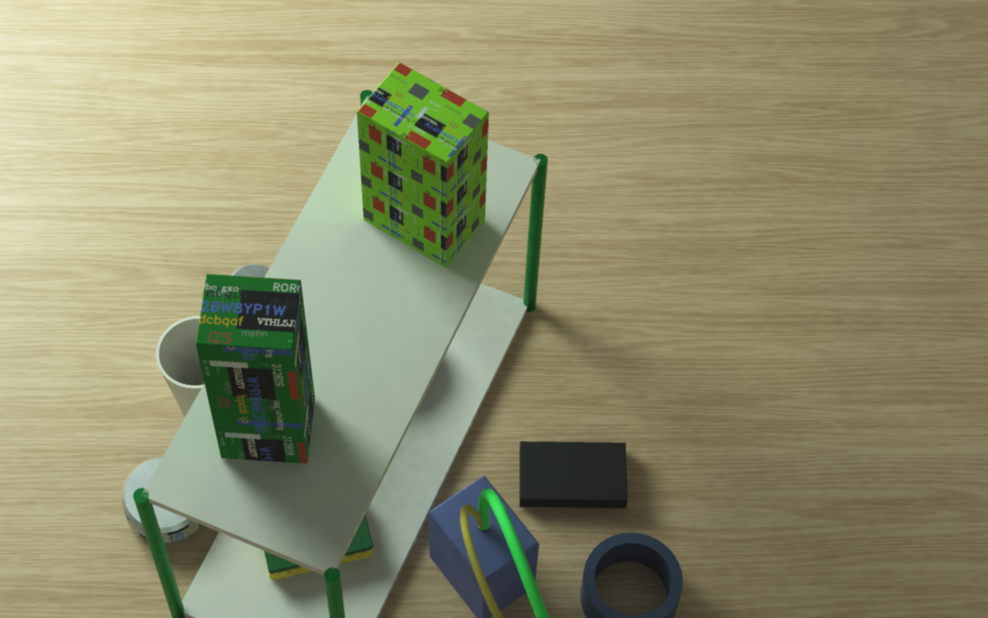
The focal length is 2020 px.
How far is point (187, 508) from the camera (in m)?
1.746
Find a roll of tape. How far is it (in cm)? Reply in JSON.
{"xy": [637, 553], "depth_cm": 201.8}
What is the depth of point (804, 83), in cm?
233.5
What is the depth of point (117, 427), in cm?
209.8
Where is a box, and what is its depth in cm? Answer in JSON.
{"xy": [573, 474], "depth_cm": 206.2}
